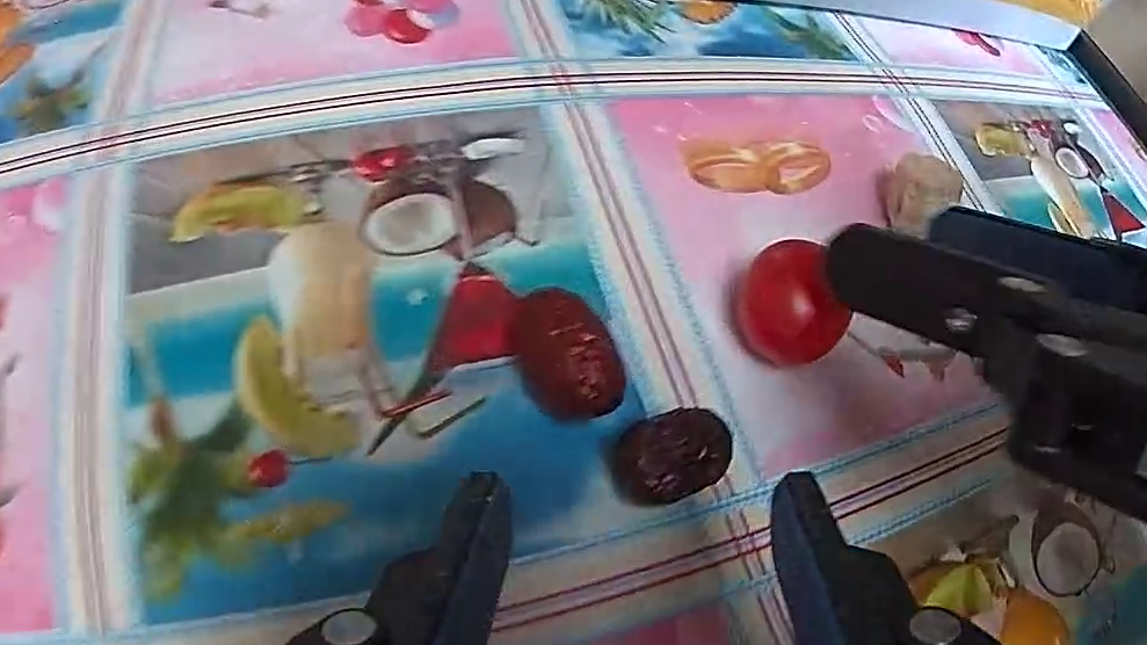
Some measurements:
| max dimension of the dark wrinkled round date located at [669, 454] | 2.8 cm |
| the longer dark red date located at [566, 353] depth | 15.3 cm |
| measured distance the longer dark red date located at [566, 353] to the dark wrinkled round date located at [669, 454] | 3.1 cm |
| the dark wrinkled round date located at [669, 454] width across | 1.9 cm |
